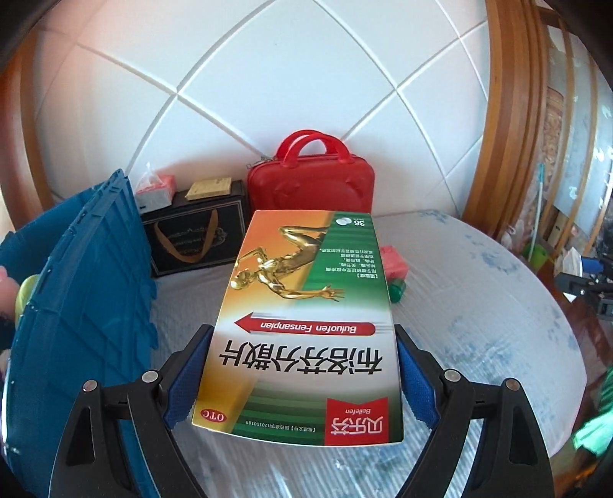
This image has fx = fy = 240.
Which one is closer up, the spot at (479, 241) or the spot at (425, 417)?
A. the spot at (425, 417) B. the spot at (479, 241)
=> A
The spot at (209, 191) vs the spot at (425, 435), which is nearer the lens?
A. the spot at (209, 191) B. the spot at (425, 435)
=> B
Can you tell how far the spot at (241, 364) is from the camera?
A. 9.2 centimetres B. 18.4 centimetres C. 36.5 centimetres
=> A
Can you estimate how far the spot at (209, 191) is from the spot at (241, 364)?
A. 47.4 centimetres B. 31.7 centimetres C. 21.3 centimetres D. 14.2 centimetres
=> A
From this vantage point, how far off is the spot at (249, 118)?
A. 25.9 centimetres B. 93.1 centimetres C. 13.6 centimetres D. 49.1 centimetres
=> D
